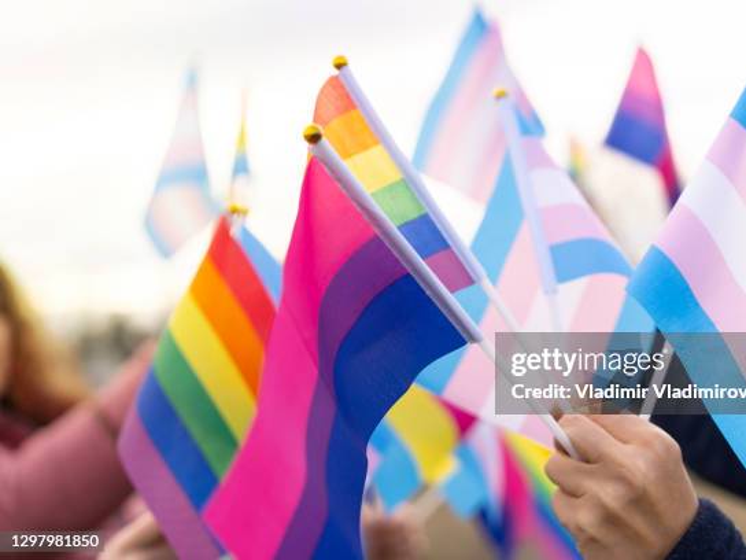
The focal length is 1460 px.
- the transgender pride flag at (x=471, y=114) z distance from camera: 100.4cm.
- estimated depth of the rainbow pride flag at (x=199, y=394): 88.0cm.
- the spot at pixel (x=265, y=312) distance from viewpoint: 87.9cm.
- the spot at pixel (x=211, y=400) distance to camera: 88.1cm.
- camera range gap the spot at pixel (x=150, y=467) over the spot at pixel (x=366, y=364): 13.7cm.
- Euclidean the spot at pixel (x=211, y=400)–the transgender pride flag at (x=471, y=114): 27.4cm.
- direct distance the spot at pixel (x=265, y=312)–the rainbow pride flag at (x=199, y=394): 6.4cm.
